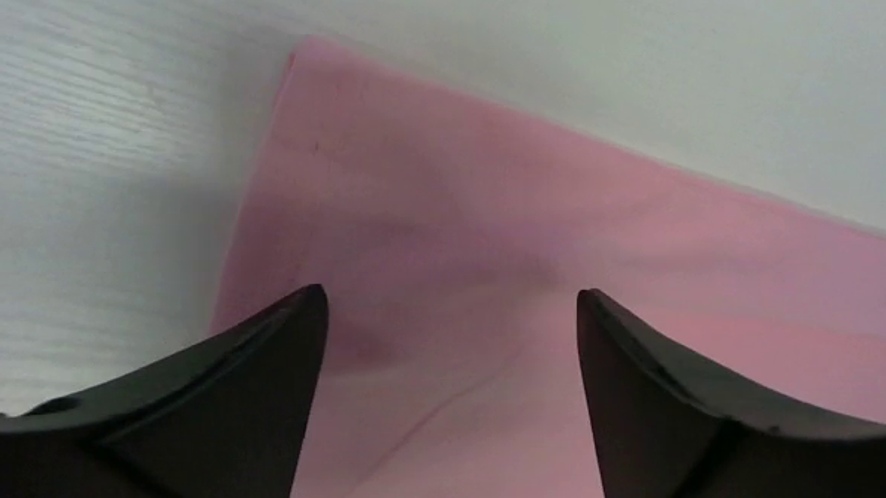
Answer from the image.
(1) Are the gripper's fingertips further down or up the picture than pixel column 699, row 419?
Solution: up
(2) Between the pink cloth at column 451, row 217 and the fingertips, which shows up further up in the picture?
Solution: the pink cloth at column 451, row 217
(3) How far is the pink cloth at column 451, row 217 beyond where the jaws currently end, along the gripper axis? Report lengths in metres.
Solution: 0.030
